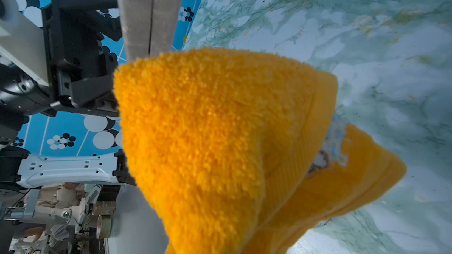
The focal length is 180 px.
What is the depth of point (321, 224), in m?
0.240
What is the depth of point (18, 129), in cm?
24.9
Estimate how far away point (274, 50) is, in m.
0.359
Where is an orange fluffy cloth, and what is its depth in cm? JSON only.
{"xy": [247, 165], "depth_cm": 5.4}
